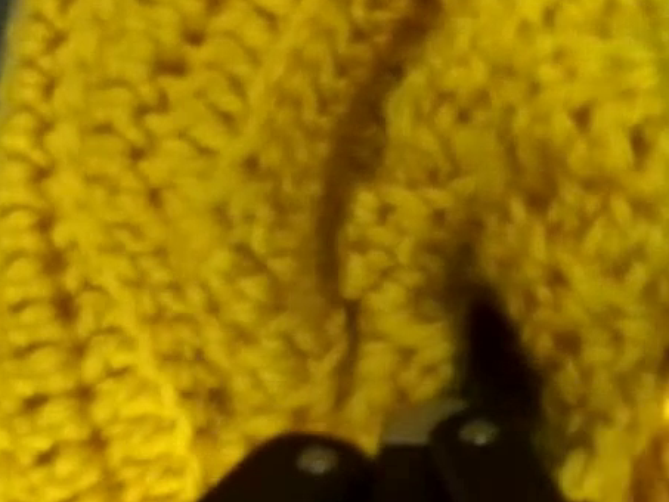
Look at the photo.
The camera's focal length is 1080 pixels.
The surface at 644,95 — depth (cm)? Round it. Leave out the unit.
14
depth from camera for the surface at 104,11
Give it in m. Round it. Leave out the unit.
0.17
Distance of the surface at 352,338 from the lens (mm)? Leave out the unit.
158
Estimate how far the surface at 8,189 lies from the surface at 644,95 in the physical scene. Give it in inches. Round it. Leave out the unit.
4
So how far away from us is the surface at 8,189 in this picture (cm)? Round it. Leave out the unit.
17
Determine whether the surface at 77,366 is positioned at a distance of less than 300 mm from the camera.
Yep.
